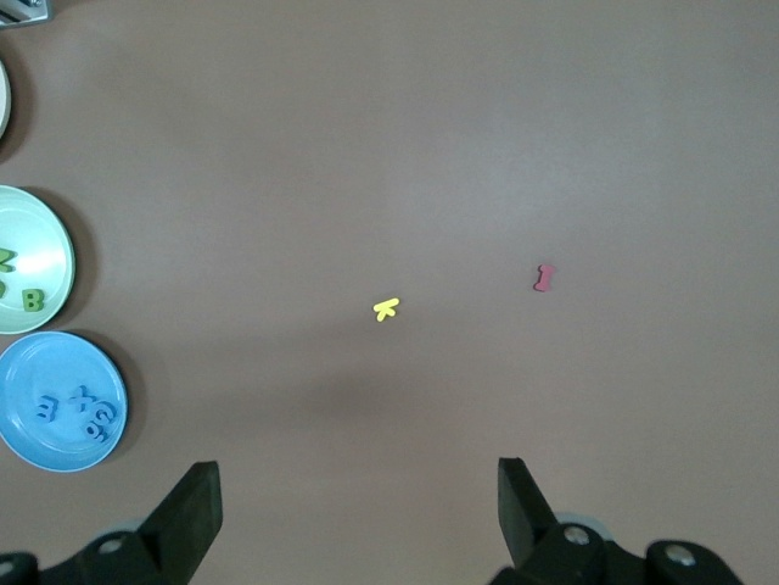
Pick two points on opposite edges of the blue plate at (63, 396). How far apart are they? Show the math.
Real size: about 19.3 cm
Edge pixels: (63, 333), (63, 471)
Size in pixels = 471 - 333 = 138 px
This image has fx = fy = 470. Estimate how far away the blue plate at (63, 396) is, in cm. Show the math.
Depth = focal length * real size / size in pixels = 470 * 19.3 / 138 = 65.7 cm
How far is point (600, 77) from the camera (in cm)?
55.6
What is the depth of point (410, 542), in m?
0.640
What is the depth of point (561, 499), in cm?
61.5
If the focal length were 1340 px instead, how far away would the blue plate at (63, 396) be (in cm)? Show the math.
Depth = focal length * real size / size in pixels = 1340 * 19.3 / 138 = 187.4 cm
